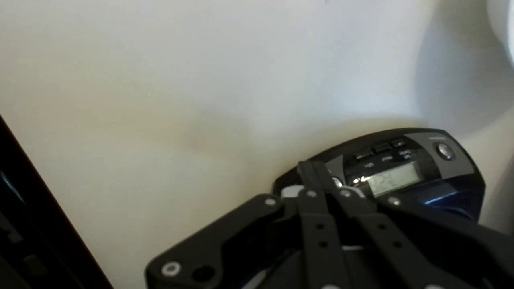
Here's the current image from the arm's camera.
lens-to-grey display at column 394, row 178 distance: 0.181 meters.
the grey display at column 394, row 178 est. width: 0.012 meters.
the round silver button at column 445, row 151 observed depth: 0.193 meters.
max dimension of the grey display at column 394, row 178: 0.032 meters.
